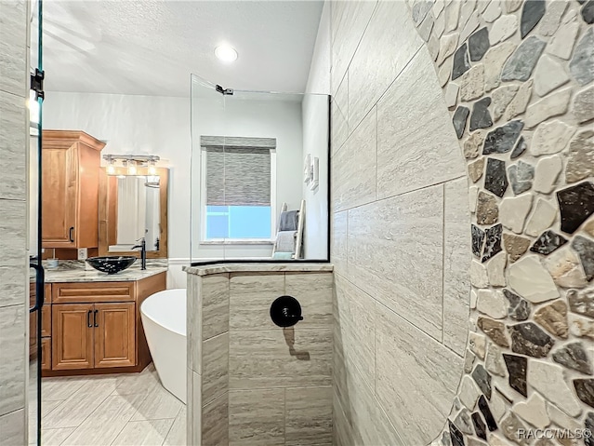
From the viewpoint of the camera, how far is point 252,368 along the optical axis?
1.59 m

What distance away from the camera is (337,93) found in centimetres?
162

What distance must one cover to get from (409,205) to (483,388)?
16.2 inches

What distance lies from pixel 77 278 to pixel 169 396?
1365 millimetres

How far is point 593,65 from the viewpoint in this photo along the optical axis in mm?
287

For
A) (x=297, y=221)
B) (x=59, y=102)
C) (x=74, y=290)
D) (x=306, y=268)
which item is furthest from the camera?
(x=59, y=102)

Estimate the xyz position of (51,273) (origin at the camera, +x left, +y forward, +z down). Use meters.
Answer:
(2.43, 3.03, 0.50)

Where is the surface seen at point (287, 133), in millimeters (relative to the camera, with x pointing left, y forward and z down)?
(62, 2039, -594)

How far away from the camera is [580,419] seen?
11.5 inches

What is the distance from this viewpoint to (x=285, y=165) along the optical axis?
1.97 metres

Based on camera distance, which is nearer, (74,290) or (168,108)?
(74,290)

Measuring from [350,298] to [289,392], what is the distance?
2.35ft

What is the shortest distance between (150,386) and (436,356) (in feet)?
8.86

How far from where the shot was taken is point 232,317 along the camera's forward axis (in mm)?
1585

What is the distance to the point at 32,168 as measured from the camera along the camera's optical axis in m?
1.19

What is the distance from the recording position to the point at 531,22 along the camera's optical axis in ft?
1.15

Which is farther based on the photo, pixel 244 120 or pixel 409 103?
pixel 244 120

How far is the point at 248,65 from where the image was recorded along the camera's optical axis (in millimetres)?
2752

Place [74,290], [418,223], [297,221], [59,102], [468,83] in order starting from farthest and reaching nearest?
1. [59,102]
2. [74,290]
3. [297,221]
4. [418,223]
5. [468,83]

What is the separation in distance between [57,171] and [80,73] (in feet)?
3.25

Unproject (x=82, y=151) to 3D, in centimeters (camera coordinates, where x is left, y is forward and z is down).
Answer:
(221, 315, -74)

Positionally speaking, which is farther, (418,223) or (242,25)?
(242,25)

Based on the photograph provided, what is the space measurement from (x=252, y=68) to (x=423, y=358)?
281 centimetres
